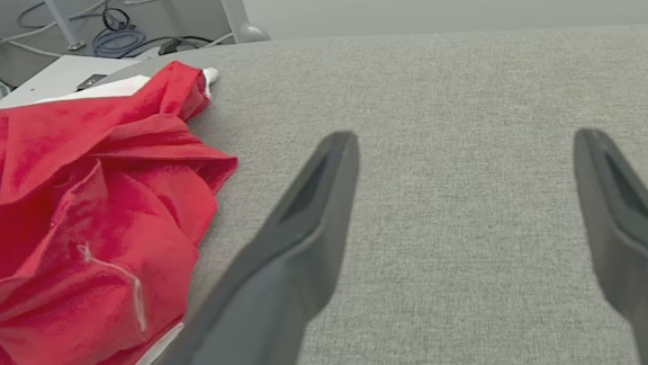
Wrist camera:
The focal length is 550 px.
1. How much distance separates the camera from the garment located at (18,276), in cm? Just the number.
20.2
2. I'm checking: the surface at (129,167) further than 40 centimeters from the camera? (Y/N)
N
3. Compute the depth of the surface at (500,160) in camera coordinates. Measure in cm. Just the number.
30.3
